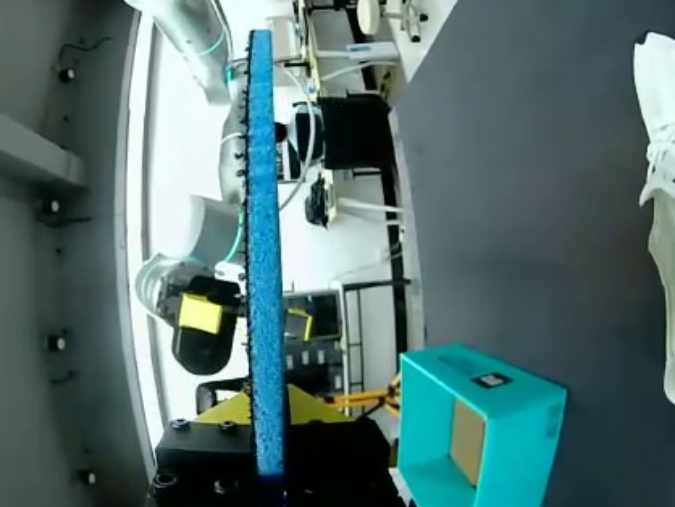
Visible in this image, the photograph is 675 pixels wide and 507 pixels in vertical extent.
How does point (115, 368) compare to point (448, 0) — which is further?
point (115, 368)

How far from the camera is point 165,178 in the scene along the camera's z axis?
3.025 meters

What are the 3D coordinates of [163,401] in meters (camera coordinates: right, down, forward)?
(-1.741, 1.557, 2.966)

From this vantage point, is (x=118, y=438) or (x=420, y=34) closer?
(x=420, y=34)

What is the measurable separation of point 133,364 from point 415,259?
2.849 meters

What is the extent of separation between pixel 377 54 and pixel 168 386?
3801 mm

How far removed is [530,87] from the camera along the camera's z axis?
1.293 ft

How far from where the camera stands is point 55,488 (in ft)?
5.413

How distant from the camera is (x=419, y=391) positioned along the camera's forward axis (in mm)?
701

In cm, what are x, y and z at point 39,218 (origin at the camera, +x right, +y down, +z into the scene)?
(-260.6, -32.9, 216.3)

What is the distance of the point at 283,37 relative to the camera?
128.42 inches

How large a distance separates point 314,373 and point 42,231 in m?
2.720

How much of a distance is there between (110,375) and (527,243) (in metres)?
3.415

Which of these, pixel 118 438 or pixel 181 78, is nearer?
pixel 118 438

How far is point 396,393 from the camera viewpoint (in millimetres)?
2444

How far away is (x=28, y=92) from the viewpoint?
5.924 feet

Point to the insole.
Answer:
(264, 251)

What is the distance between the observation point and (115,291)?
8.626 ft
